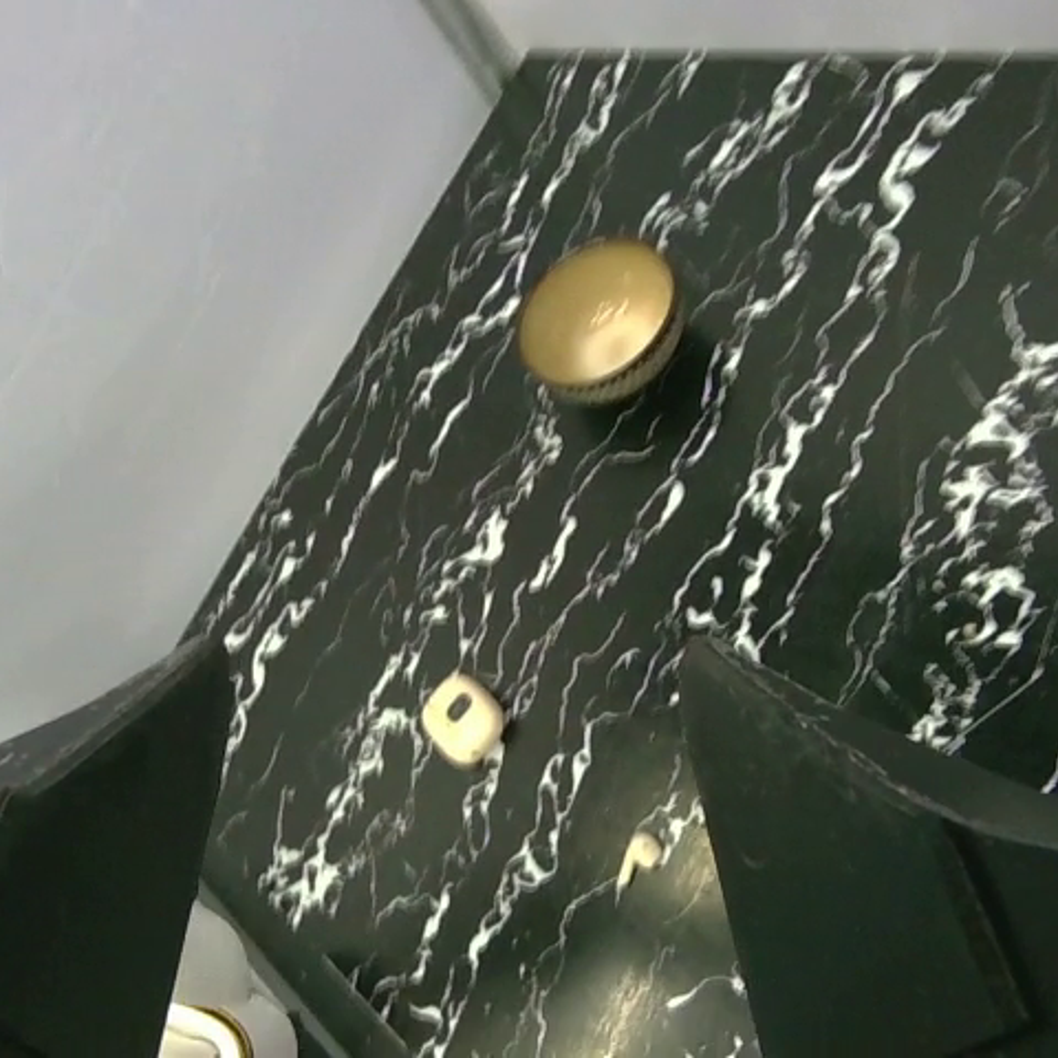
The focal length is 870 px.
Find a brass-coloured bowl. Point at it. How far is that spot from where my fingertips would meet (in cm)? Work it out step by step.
Where the fingertips would meet: at (447, 651), depth ≈ 14.9 cm
Brass-coloured bowl: at (598, 320), depth ≈ 55.6 cm
Forward = object depth - fingertip depth = 55.6 - 14.9 = 40.7 cm
Right of the fingertips ≈ 9.2 cm
Down from the fingertips ≈ -16.0 cm
Distance = √(forward² + right² + down²) = √(40.7² + 9.2² + (-16.0)²) = 44.7 cm
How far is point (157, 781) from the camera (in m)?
0.113
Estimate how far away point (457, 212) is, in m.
0.747
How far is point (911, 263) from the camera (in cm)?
50.9
